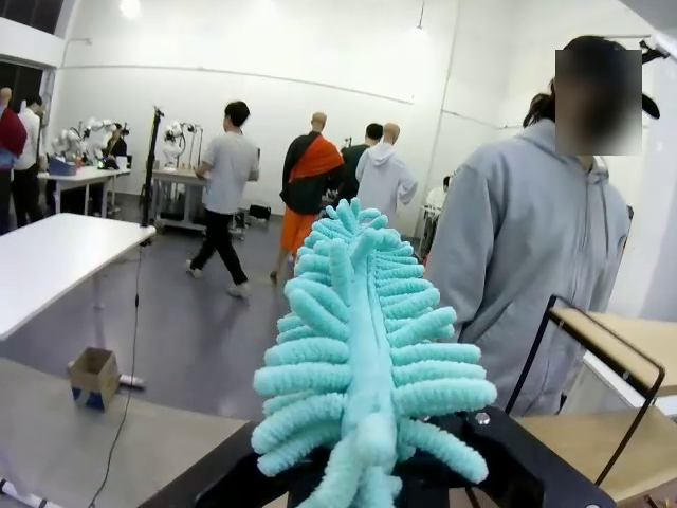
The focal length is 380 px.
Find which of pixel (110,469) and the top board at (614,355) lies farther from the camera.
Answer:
Pixel (110,469) is the farther one.
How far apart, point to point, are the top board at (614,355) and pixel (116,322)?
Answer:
10.0 ft or so.
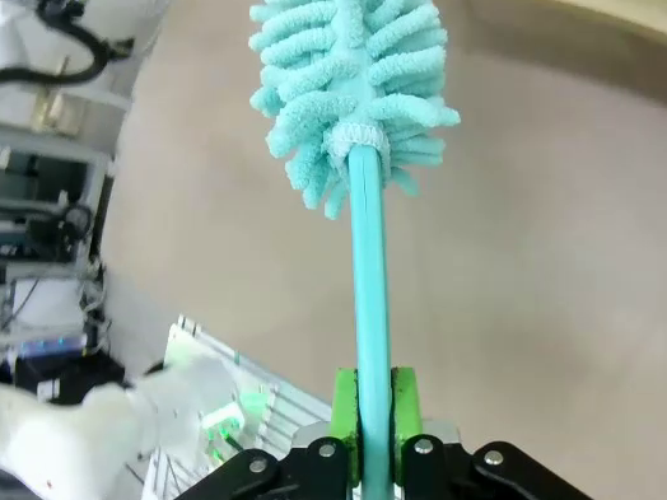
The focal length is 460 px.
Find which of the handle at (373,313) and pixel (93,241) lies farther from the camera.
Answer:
Pixel (93,241) is the farther one.
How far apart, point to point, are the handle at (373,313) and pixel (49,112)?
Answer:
8.6 ft or so.
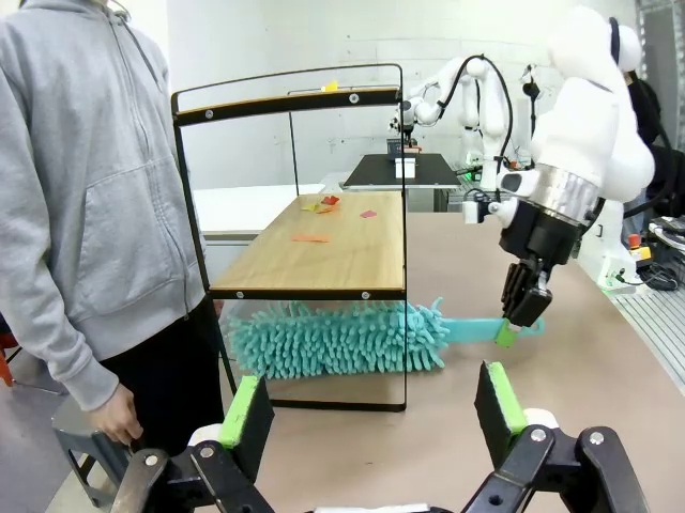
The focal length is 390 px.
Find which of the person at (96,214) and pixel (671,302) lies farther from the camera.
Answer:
Pixel (671,302) is the farther one.
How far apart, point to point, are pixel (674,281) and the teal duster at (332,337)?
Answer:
3.5 ft or so.
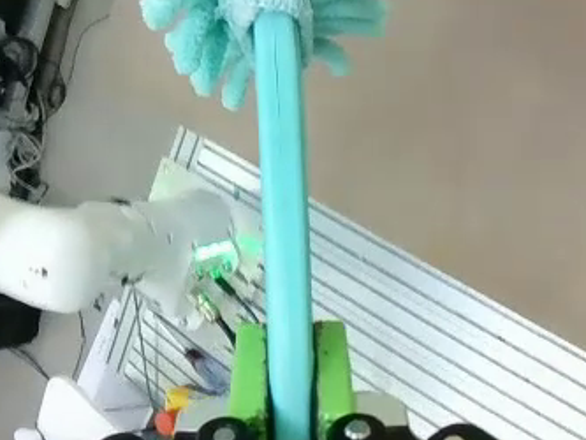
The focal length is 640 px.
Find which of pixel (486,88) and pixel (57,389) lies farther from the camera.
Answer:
Pixel (57,389) is the farther one.
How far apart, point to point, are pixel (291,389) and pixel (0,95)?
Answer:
8.4 ft or so.
